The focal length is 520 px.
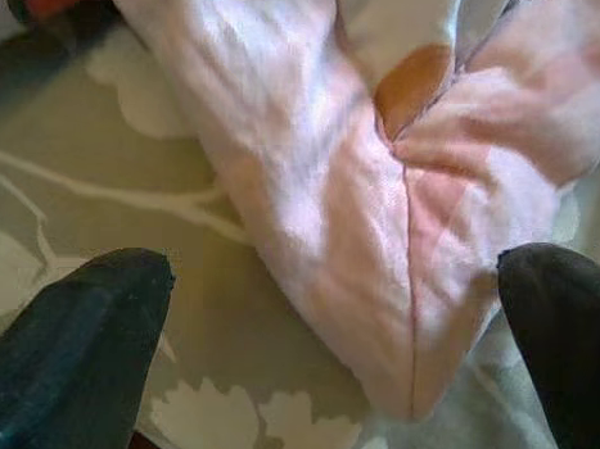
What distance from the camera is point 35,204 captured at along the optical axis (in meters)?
0.14

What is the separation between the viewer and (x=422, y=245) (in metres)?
0.10

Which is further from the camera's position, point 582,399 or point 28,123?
point 28,123

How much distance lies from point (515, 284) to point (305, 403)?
62mm

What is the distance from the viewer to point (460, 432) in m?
0.12

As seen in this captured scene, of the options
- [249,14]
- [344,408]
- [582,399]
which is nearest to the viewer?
[582,399]

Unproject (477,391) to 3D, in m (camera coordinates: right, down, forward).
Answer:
(0.041, 0.039, 0.118)

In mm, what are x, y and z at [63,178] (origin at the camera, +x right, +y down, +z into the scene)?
(-63, -12, 138)

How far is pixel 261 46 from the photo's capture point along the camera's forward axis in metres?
0.10

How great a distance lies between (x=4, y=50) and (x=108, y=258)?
0.08 meters

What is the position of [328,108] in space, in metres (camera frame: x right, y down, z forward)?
(0.006, -0.024, 0.107)

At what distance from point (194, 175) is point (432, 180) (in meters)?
0.06

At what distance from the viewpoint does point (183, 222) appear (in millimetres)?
130

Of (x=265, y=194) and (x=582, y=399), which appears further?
(x=265, y=194)

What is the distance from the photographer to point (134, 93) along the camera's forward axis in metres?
0.13

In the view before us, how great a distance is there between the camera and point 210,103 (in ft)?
0.34

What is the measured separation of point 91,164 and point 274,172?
0.06 metres

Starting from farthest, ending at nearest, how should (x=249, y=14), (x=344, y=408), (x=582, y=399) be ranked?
1. (x=344, y=408)
2. (x=249, y=14)
3. (x=582, y=399)

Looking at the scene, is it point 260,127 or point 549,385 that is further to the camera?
point 260,127

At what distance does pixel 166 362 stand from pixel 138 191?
4.6 centimetres

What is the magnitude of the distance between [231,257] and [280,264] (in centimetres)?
2.4

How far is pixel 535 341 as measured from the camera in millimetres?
88

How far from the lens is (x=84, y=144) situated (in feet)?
0.45
